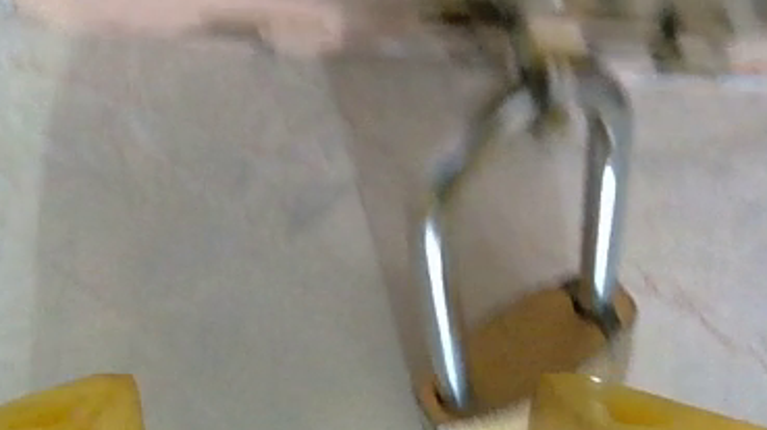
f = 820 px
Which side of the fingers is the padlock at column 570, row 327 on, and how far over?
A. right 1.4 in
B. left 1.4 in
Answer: A. right 1.4 in
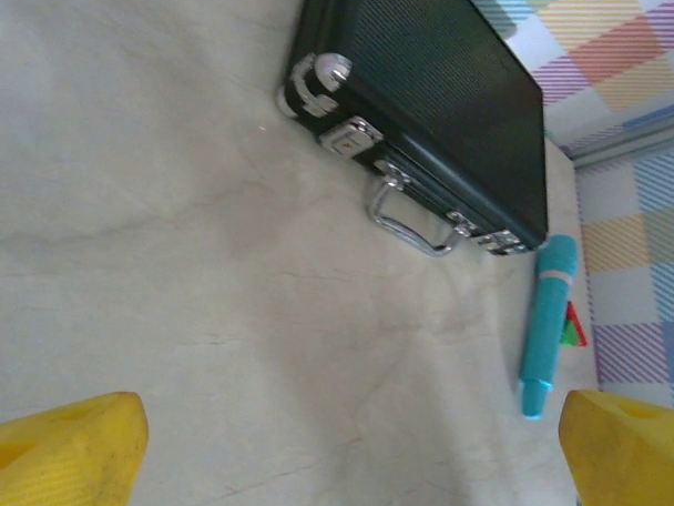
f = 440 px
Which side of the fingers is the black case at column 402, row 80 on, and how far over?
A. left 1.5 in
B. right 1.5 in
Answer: B. right 1.5 in
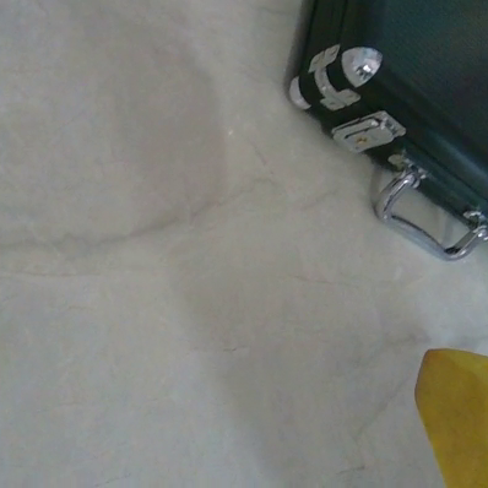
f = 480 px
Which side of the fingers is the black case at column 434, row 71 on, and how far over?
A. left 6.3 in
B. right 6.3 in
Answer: B. right 6.3 in
